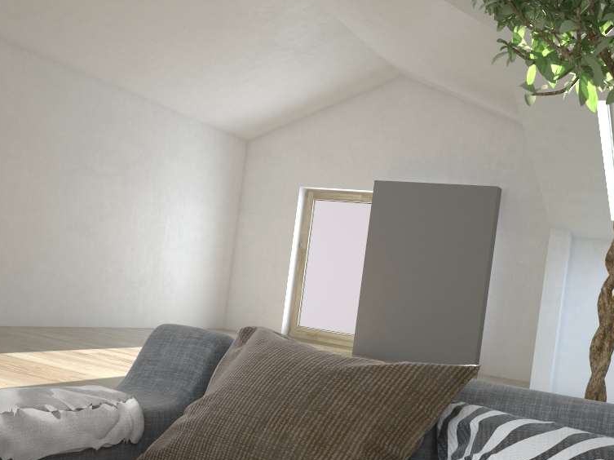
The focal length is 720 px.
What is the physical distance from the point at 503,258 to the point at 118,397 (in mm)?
7824

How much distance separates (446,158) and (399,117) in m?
0.89

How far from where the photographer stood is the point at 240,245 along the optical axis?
418 inches

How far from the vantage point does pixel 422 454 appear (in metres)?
1.25

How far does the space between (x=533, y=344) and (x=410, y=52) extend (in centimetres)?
362

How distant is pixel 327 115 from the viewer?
33.4 feet

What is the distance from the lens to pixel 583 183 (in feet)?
21.6

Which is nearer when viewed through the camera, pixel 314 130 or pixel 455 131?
pixel 455 131

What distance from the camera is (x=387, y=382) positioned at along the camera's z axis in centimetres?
120

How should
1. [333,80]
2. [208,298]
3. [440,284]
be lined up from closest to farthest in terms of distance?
[440,284]
[333,80]
[208,298]

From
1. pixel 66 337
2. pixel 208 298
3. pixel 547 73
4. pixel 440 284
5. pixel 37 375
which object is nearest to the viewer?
pixel 547 73

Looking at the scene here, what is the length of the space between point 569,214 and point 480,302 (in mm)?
1750

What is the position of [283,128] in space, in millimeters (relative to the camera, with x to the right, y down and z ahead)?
(-332, -1437, 10514)

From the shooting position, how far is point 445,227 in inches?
346

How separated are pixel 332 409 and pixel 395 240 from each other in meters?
7.99

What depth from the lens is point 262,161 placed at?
34.8 ft

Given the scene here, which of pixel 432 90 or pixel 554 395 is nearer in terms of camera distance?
pixel 554 395

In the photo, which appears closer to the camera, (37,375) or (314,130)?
(37,375)

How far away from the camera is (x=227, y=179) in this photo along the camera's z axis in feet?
34.2

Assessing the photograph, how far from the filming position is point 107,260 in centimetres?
852

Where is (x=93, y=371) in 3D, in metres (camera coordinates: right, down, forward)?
(-1.53, 1.01, 5.17)

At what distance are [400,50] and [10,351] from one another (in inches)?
195

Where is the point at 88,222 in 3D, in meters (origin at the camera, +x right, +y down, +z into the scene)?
(-2.45, -0.08, 8.25)
